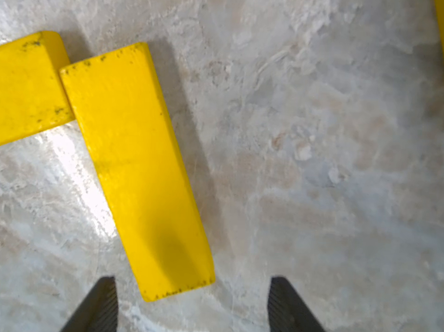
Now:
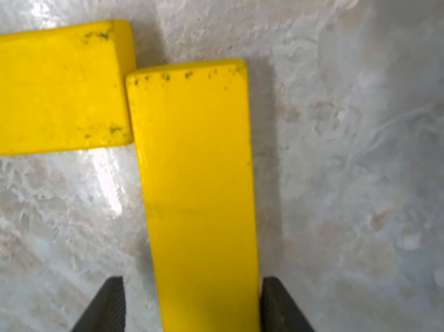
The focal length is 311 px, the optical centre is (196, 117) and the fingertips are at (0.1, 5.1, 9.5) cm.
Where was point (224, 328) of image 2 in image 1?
[173, 246]
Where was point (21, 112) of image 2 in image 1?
out of view
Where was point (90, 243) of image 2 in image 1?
[64, 216]
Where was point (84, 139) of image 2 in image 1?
[37, 123]
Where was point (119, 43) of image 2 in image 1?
[49, 46]
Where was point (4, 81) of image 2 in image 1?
out of view
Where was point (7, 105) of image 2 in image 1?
out of view
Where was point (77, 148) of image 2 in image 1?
[34, 132]
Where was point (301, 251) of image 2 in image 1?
[227, 180]
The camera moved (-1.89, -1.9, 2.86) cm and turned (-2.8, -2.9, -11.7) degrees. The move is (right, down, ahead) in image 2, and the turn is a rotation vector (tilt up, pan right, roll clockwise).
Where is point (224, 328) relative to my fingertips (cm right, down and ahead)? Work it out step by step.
Same point in image 1: (173, 246)
Lens distortion: small
Without the rotation = (173, 246) rotated by (2.8, 2.9, 11.7) degrees = (165, 223)
Shift in y = 223 − 328 = -105 px
Pixels from centre = 223 − 117 = 106 px
Depth = (focal length × move down − pixels from centre × move ahead) ÷ shift = (311 × (-1.9) − 106 × 2.86) ÷ (-105) = (-590.9 − 303.16) ÷ (-105) = -894.06 ÷ (-105) = 8.5 cm
Right of the camera ≈ 0.8 cm
Down from the camera ≈ 5.4 cm
From the fingertips = (right, down, depth) − fingertips = (0.8, 5.4, 8.5) − (0.1, 5.1, 9.5) = (0.7, 0.3, -1.0) cm
Between the fingers? yes
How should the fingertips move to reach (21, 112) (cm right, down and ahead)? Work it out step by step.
Same point in image 1: out of view, so can't triangulate
Depth ≈ 7.9 cm
Right of the camera = (x − centre x) × depth ÷ focal length = (21 − 196) × 7.9 ÷ 311 = -4.4 cm
Down from the camera = (y − centre y) × depth ÷ focal length = (112 − 117) × 7.9 ÷ 311 = -0.1 cm
From the fingertips = (right, down, depth) − fingertips = (-4.4, -0.1, 7.9) − (0.1, 5.1, 9.5) = (-4.5, -5.2, -1.6) cm
Between the fingers? no
